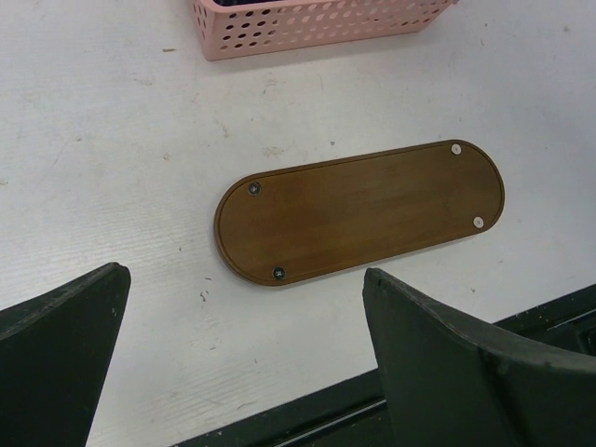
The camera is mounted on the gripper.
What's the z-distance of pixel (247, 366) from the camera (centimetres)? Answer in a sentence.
In this image, the depth of pixel (247, 366) is roughly 34.5 centimetres.
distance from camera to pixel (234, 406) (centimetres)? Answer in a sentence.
The depth of pixel (234, 406) is 33.5 centimetres.
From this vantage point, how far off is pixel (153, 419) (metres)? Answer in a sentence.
From the viewpoint of this photo, pixel (153, 419) is 0.311 metres away.
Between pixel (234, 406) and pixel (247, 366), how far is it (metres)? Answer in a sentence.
Measured in 3D, the distance from pixel (247, 366) to pixel (234, 406) is 0.034 metres.
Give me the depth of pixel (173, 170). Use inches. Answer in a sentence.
Measured from the camera, pixel (173, 170) is 14.1 inches away.
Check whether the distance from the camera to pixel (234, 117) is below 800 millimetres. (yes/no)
yes
